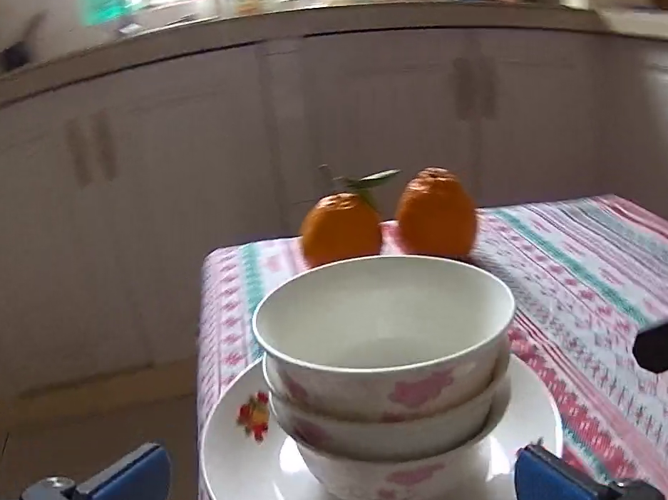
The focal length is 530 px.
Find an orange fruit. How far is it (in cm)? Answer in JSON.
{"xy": [433, 210], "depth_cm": 48.4}
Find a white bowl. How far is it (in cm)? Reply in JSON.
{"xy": [366, 338], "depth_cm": 26.5}
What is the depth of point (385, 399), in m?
0.186
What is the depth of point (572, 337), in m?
0.394
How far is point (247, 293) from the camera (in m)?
0.502
